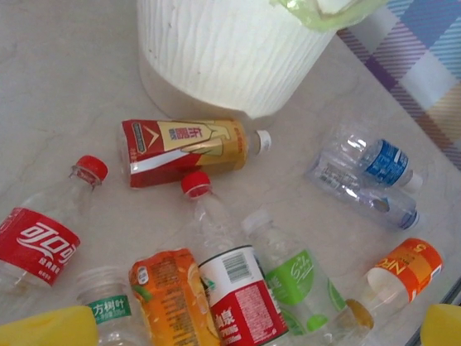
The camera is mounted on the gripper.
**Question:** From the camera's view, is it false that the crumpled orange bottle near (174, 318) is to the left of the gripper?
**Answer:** no

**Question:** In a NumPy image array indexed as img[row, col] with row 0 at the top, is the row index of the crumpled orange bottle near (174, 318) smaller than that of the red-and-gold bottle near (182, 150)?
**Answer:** no

